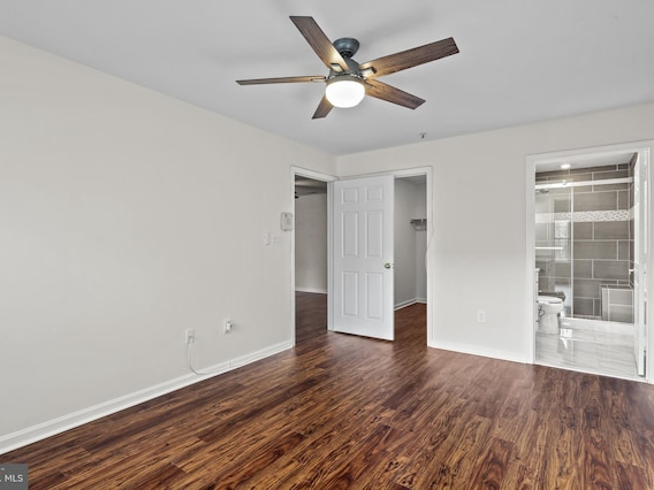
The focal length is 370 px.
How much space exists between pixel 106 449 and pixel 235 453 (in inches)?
31.1

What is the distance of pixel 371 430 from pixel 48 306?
224 cm

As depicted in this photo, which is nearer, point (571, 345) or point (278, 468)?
point (278, 468)

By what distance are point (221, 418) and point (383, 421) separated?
114 cm

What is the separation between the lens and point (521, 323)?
3872 mm

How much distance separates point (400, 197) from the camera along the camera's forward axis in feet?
22.4

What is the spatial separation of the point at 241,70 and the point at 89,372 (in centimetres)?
235

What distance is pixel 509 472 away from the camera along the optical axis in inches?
80.7

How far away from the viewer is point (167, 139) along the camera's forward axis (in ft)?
9.96

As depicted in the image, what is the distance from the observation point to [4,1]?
1834 mm

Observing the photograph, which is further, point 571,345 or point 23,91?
point 571,345

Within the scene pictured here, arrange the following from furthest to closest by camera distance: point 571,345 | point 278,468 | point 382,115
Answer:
point 571,345 → point 382,115 → point 278,468

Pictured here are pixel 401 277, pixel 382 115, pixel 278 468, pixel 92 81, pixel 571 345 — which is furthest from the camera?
pixel 401 277

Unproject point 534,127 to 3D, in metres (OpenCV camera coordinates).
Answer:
(2.08, -1.18, 3.78)

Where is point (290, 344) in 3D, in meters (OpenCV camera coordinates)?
(-0.43, 1.16, 4.30)

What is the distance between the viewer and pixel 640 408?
9.25 feet

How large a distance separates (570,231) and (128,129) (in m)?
6.16

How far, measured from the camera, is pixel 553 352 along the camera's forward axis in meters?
4.24

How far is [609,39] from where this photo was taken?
2225 millimetres

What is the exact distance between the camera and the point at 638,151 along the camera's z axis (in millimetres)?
3382

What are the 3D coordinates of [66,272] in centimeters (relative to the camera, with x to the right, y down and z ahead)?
(-173, 18, 242)

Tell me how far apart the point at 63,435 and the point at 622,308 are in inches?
259

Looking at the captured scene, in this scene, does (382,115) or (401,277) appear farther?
(401,277)
